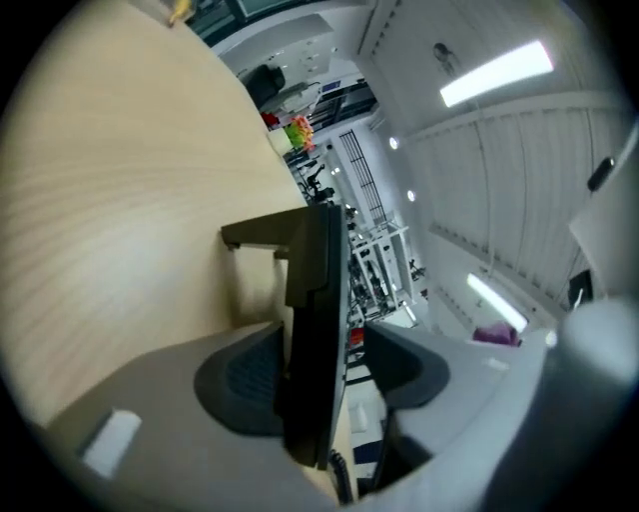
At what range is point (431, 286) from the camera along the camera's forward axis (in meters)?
3.286

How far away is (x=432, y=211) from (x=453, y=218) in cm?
54.1

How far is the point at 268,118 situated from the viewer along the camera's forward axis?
2.280 meters

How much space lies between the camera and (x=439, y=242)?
2616mm

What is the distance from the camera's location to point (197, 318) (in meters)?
0.068

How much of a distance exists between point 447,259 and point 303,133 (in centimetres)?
342.0

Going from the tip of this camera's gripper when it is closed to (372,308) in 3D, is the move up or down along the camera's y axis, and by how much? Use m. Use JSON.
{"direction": "down", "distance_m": 1.203}

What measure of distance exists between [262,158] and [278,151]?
0.295m

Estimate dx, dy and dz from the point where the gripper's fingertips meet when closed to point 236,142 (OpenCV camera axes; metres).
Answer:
(-0.159, -0.249, 0.103)

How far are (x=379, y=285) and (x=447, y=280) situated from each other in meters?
1.724

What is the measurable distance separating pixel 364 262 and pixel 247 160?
8.886 feet

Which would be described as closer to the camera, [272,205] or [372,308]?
[272,205]

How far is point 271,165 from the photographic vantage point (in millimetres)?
388

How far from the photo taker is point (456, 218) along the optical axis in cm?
196.8

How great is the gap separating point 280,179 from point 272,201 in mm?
195

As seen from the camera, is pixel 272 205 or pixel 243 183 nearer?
pixel 243 183

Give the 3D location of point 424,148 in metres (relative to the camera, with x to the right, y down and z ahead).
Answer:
(1.708, -1.705, 1.902)

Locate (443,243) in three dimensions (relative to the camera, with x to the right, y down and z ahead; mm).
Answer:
(2428, -167, 2504)

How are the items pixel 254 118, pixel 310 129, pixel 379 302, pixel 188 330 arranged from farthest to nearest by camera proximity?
pixel 379 302, pixel 310 129, pixel 254 118, pixel 188 330

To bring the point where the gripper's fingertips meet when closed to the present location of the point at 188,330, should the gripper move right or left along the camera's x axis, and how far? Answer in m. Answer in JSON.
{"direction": "left", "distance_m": 0.078}

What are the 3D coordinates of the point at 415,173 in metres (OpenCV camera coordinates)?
(1.746, -1.447, 2.330)

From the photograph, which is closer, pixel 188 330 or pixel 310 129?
pixel 188 330

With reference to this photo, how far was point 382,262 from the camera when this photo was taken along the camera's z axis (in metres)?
2.587

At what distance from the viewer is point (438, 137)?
1507 mm

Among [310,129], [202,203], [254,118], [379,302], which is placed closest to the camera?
[202,203]

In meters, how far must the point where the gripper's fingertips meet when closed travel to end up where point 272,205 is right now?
0.240

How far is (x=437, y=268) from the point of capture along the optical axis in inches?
120.89
